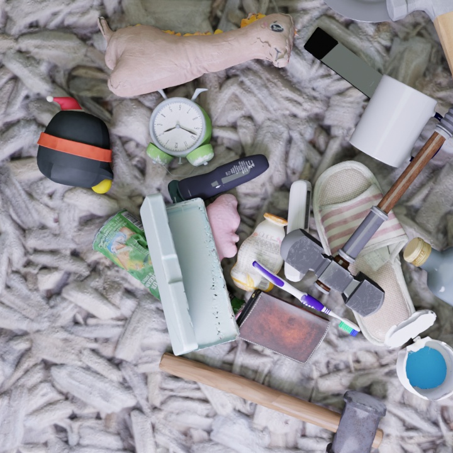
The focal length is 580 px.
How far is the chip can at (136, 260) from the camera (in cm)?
79.7
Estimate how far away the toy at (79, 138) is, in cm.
78.8
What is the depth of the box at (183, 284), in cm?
73.6
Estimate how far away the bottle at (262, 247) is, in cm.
79.2
